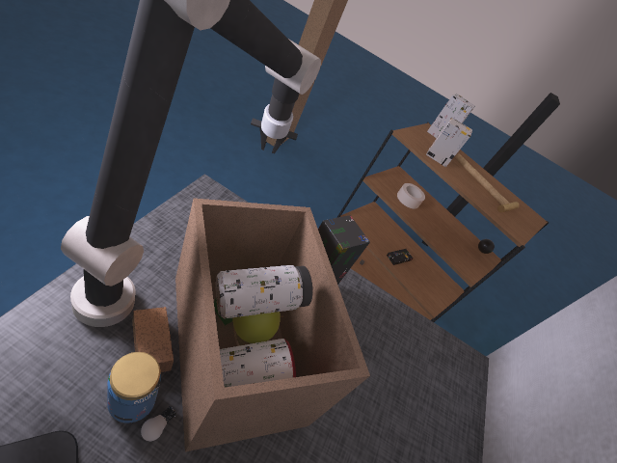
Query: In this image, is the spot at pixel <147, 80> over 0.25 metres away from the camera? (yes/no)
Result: Yes
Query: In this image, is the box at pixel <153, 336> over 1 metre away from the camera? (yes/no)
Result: No
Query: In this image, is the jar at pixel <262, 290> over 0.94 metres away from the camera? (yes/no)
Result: No
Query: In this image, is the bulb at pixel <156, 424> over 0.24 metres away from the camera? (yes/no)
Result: Yes
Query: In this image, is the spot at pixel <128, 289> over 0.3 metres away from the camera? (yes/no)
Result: Yes
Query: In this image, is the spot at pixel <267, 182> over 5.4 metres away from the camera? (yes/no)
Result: No
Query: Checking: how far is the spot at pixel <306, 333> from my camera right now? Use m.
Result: 0.630 metres
